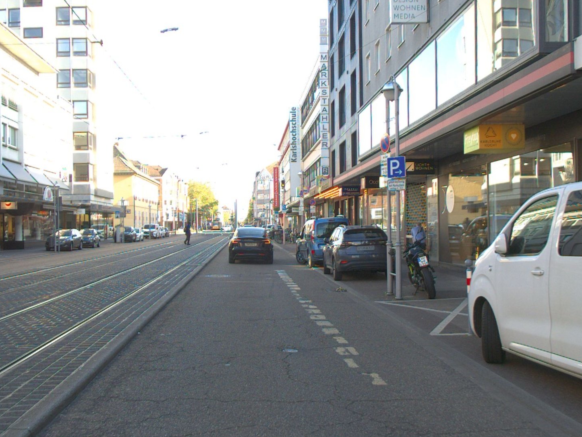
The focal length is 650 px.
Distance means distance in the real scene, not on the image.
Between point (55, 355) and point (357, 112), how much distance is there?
27.2 metres

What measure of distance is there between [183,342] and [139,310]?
3.03 metres

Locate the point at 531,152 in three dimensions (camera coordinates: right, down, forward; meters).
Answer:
(5.55, -1.45, 15.28)

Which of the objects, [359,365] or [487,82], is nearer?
[359,365]

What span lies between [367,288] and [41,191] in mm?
42136

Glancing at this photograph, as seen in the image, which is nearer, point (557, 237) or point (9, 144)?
point (557, 237)

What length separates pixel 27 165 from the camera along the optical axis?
162 ft

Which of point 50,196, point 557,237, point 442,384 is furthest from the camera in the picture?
point 50,196

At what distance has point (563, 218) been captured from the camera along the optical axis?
19.9 feet

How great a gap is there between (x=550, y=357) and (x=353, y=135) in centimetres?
3376

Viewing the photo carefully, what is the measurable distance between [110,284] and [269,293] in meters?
4.35

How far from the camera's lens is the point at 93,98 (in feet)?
232

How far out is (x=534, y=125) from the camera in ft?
48.0

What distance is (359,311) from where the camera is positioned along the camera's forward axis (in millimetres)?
12220

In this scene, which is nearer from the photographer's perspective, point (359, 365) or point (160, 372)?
point (160, 372)

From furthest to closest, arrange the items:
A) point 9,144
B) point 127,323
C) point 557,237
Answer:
point 9,144 > point 127,323 > point 557,237

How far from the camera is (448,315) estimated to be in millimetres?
11199

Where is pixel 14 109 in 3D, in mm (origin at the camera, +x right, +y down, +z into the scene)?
(-20165, -7548, 46572)

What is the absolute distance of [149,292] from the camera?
1467 centimetres

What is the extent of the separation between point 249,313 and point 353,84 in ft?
97.0

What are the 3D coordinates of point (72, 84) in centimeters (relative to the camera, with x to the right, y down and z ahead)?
(-2350, -1380, 6913)

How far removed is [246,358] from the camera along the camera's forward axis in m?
7.57

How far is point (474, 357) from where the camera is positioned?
25.8 ft
